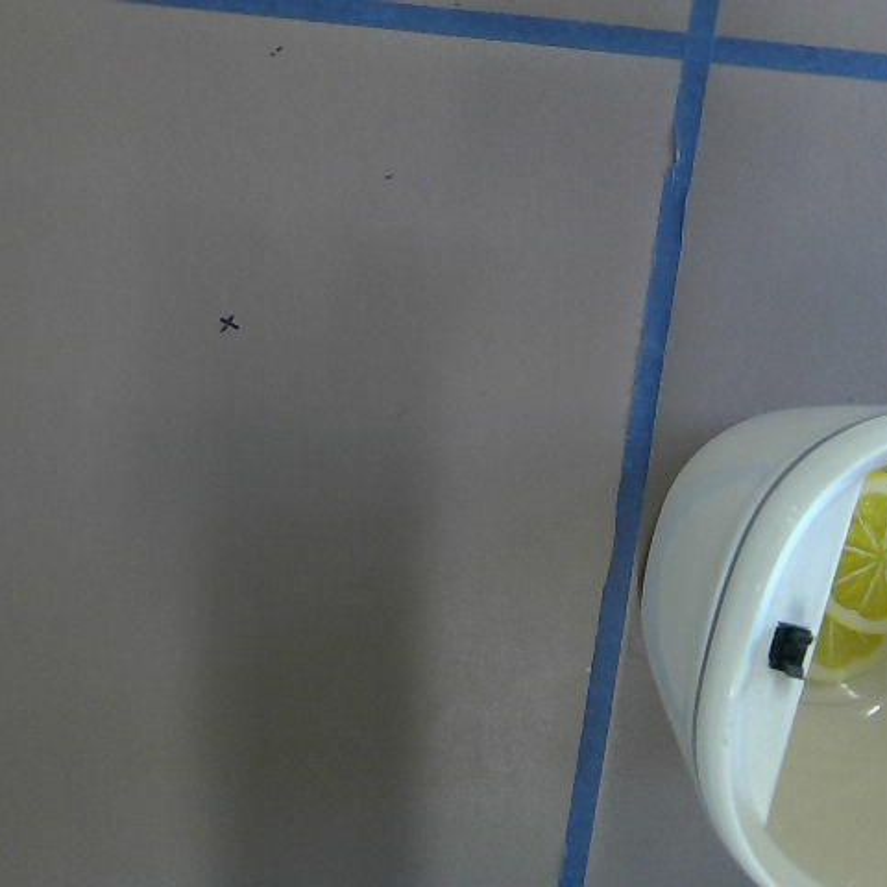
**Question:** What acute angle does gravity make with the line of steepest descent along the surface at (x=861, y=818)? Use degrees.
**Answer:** Roughly 1°

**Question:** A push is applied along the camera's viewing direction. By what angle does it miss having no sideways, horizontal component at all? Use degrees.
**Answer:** Roughly 6°

